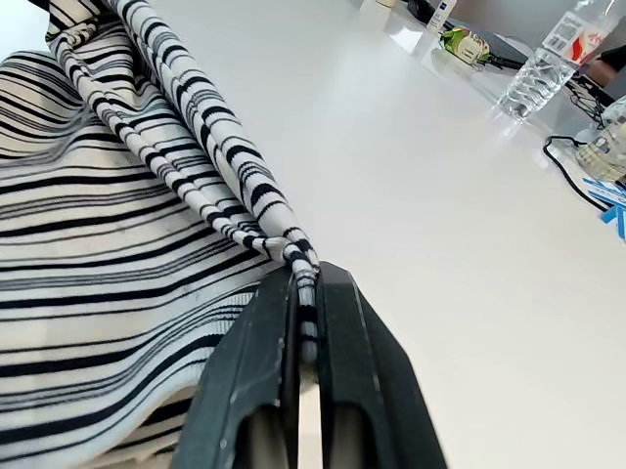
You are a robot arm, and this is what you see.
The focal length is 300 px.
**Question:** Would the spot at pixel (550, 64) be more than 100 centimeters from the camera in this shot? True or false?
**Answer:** False.

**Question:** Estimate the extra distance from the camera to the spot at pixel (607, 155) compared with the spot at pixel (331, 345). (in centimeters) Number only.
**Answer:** 40.3

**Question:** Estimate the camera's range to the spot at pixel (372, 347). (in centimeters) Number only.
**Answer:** 6.2

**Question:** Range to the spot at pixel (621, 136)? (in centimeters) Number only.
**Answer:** 45.1

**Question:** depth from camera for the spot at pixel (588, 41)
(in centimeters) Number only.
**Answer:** 44.3

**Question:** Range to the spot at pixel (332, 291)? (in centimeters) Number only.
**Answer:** 7.3

